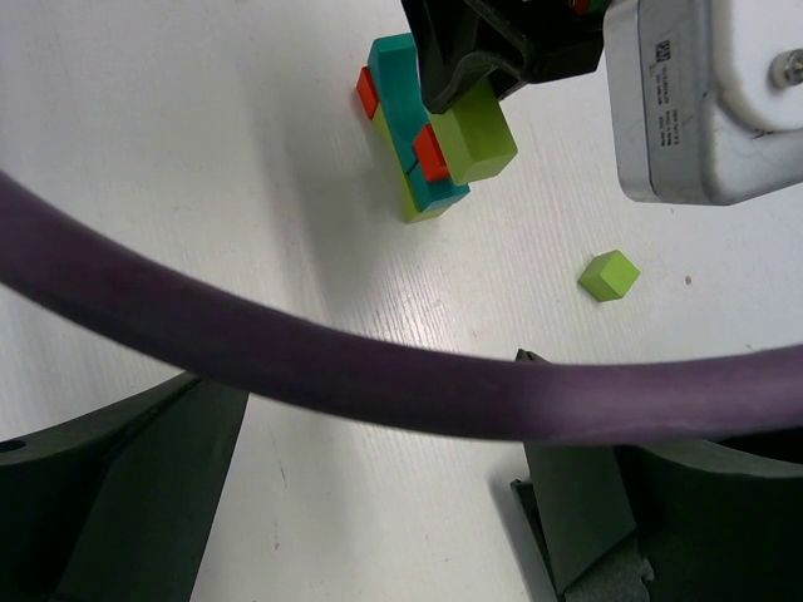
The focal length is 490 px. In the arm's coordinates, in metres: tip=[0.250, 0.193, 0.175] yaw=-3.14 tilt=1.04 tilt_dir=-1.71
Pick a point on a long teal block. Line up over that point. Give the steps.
Long teal block: pixel (394, 55)
Spot straight below the gripper: (328, 368)
Offset right in the picture: about 0.026 m
Offset up in the picture: about 0.180 m
Picture right, in the arm's axes = (cos(yaw), sin(yaw)) = (cos(-3.14), sin(-3.14)) = (-1.000, -0.002)
Picture up, in the arm's axes = (-sin(yaw), cos(yaw)) = (0.002, -1.000)
Move = offset right * picture right + offset up * picture up = 0.026 * (-1.000, -0.002) + 0.180 * (0.002, -1.000) = (-0.026, -0.180) m
Target = tip + move = (0.250, 0.193) + (-0.026, -0.180) = (0.224, 0.013) m
Distance to move = sqrt((-0.026)^2 + (-0.180)^2) = 0.182 m
Lined up to begin with (within 0.02 m)? 0.182 >= 0.02, so no
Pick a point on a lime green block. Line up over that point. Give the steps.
Lime green block: pixel (478, 144)
Spot straight below the gripper: (328, 368)
Offset right in the picture: about 0.053 m
Offset up in the picture: about 0.100 m
Picture right, in the arm's axes = (cos(yaw), sin(yaw)) = (cos(-3.14), sin(-3.14)) = (-1.000, -0.002)
Picture up, in the arm's axes = (-sin(yaw), cos(yaw)) = (0.002, -1.000)
Move = offset right * picture right + offset up * picture up = 0.053 * (-1.000, -0.002) + 0.100 * (0.002, -1.000) = (-0.053, -0.100) m
Target = tip + move = (0.250, 0.193) + (-0.053, -0.100) = (0.197, 0.093) m
Distance to move = sqrt((-0.053)^2 + (-0.100)^2) = 0.113 m
Lined up to begin with (within 0.02 m)? 0.113 >= 0.02, so no
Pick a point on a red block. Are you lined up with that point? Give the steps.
Red block: pixel (428, 149)
Spot straight below the gripper: (328, 368)
Offset right in the picture: about 0.042 m
Offset up in the picture: about 0.117 m
Picture right, in the arm's axes = (cos(yaw), sin(yaw)) = (cos(-3.14), sin(-3.14)) = (-1.000, -0.002)
Picture up, in the arm's axes = (-sin(yaw), cos(yaw)) = (0.002, -1.000)
Move = offset right * picture right + offset up * picture up = 0.042 * (-1.000, -0.002) + 0.117 * (0.002, -1.000) = (-0.042, -0.117) m
Target = tip + move = (0.250, 0.193) + (-0.042, -0.117) = (0.208, 0.076) m
Distance to move = sqrt((-0.042)^2 + (-0.117)^2) = 0.124 m
Lined up (within 0.02 m)? 0.124 >= 0.02, so no
